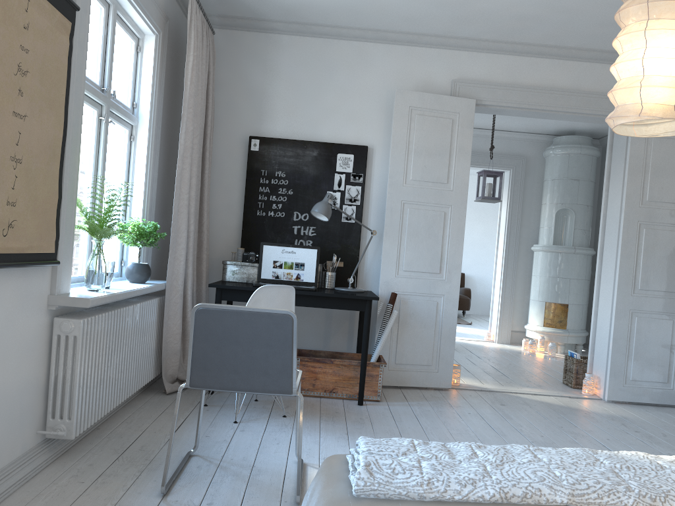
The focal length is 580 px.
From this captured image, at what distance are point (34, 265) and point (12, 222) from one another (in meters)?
0.23

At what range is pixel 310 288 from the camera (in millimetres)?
4039

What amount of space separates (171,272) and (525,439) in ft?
8.12

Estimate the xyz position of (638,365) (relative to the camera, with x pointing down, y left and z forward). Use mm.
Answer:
(824, -2439, 4737)

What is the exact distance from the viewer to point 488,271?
1184 centimetres

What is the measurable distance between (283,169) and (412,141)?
1.04 m

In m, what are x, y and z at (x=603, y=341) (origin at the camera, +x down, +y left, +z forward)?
(0.65, -2.23, 4.90)

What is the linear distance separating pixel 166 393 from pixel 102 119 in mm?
1812

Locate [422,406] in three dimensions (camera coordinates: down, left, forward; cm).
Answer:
(101, -60, 413)

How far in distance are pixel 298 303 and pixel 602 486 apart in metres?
2.93

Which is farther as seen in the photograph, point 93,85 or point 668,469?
point 93,85

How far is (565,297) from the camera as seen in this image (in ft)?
23.7

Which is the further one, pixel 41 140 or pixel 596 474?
pixel 41 140

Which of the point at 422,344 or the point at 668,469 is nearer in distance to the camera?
the point at 668,469

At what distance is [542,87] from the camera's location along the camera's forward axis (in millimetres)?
4710

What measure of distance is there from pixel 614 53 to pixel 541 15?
96 centimetres

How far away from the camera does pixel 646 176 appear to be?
15.5ft

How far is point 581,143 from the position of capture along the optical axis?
729 cm

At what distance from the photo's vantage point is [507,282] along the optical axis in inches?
306

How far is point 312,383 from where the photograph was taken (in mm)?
4151

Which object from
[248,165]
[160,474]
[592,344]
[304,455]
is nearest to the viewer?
[160,474]

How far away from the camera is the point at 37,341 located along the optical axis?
8.25 ft

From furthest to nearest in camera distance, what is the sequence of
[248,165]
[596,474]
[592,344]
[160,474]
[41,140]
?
1. [592,344]
2. [248,165]
3. [160,474]
4. [41,140]
5. [596,474]
